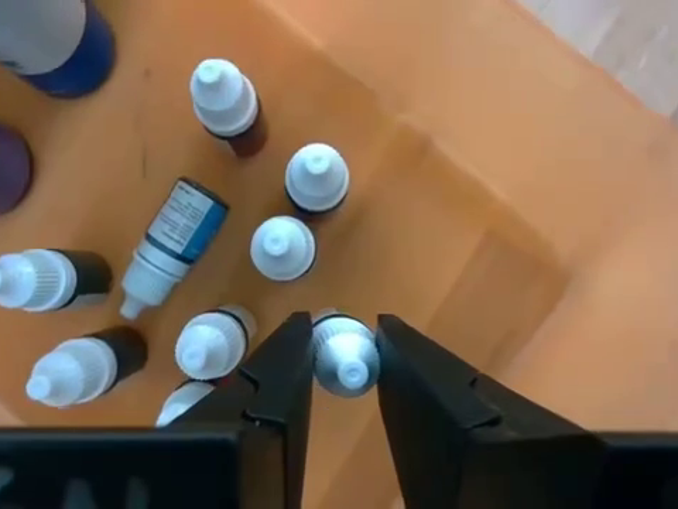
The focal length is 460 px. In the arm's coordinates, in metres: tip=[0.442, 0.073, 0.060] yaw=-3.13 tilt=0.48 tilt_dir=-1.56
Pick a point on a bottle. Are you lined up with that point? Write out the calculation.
Bottle: pixel (343, 351)
Spot straight below the gripper: (352, 338)
Error right in the picture ≈ -0.003 m
Error up in the picture ≈ -0.002 m
Picture right, in the arm's axes = (cos(yaw), sin(yaw)) = (cos(-3.13), sin(-3.13)) = (-1.000, -0.012)
Picture up, in the arm's axes = (-sin(yaw), cos(yaw)) = (0.012, -1.000)
Move = error right * picture right + error up * picture up = -0.003 * (-1.000, -0.012) + (-0.002) * (0.012, -1.000) = (0.003, 0.002) m
Goal = tip + move = (0.442, 0.073) + (0.003, 0.002) = (0.445, 0.075) m
Length of the move = sqrt(0.003^2 + 0.002^2) = 0.004 m
Lined up (within 0.02 m)? 0.004 < 0.02, so yes
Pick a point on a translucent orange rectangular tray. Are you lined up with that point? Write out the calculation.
Translucent orange rectangular tray: pixel (475, 184)
Spot straight below the gripper: (352, 338)
Error right in the picture ≈ 0.047 m
Error up in the picture ≈ 0.050 m
Picture right, in the arm's axes = (cos(yaw), sin(yaw)) = (cos(-3.13), sin(-3.13)) = (-1.000, -0.012)
Picture up, in the arm's axes = (-sin(yaw), cos(yaw)) = (0.012, -1.000)
Move = error right * picture right + error up * picture up = 0.047 * (-1.000, -0.012) + 0.050 * (0.012, -1.000) = (-0.046, -0.051) m
Goal = tip + move = (0.442, 0.073) + (-0.046, -0.051) = (0.396, 0.022) m
Length of the move = sqrt((-0.046)^2 + (-0.051)^2) = 0.069 m
Lined up (within 0.02 m)? 0.069 >= 0.02, so no
